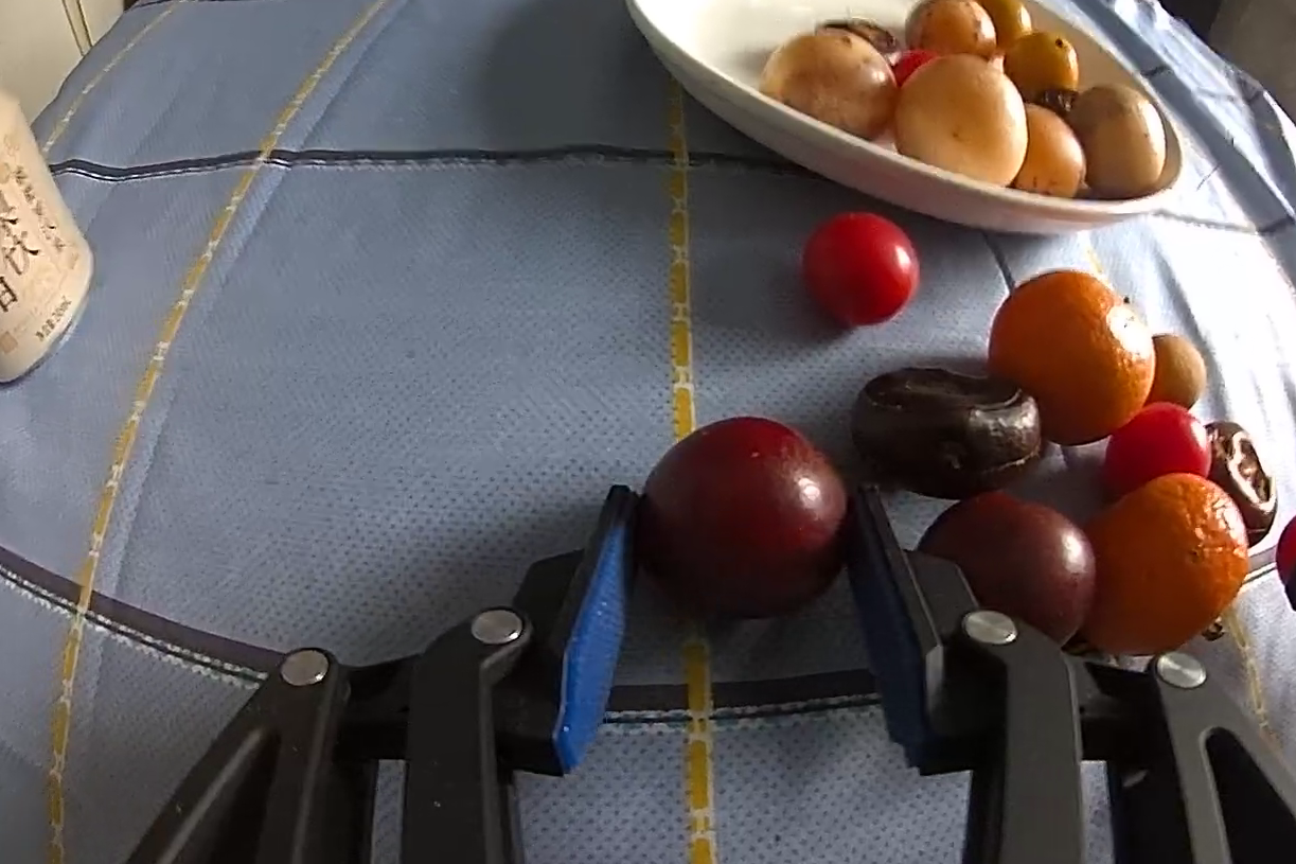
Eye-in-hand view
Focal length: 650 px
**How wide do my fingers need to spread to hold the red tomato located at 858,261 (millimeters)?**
30 mm

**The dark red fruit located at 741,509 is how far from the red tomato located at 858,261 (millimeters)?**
81 mm

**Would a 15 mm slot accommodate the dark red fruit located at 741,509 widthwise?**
No

